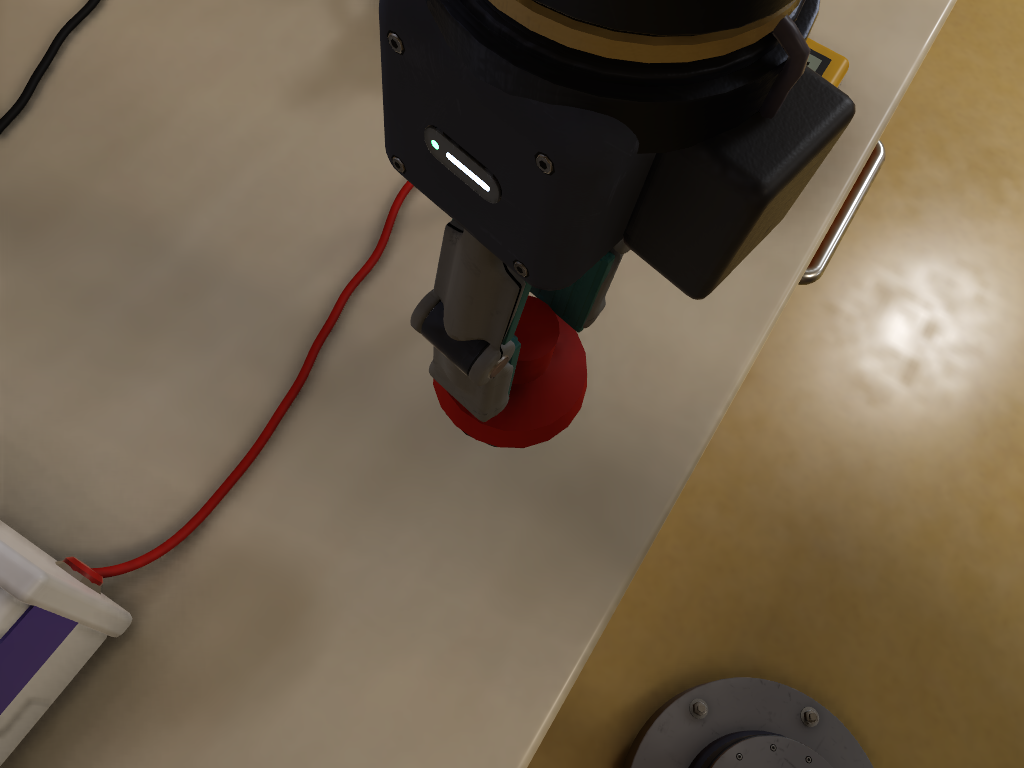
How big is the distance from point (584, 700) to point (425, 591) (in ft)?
2.984

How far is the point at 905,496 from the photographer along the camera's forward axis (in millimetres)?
1337

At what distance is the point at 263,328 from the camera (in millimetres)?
373

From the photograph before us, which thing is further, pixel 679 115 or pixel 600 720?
pixel 600 720

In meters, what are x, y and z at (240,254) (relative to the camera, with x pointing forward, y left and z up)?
(0.387, 0.126, 0.060)

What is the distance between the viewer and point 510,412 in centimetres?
27.9

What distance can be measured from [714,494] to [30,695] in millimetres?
1135

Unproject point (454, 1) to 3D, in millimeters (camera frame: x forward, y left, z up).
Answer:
(130, 9, 59)

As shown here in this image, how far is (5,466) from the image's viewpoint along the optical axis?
0.336 m

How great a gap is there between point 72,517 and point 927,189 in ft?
5.432

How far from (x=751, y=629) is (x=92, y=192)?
1.094 metres

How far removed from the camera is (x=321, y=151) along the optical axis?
0.415 metres

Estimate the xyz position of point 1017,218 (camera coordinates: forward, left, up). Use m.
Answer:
(1.596, -0.967, 0.317)

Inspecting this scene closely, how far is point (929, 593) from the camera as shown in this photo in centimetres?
127.5

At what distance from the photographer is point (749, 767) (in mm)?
1044

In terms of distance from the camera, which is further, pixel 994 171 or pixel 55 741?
pixel 994 171

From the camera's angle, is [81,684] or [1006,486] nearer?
[81,684]

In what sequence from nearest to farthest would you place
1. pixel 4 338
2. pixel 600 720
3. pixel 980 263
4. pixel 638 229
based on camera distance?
1. pixel 638 229
2. pixel 4 338
3. pixel 600 720
4. pixel 980 263

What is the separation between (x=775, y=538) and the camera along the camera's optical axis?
1.285 meters

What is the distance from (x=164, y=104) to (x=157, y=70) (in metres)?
0.023

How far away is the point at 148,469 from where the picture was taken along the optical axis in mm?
342

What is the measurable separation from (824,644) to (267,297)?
1.106m

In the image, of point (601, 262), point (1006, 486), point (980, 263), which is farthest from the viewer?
point (980, 263)
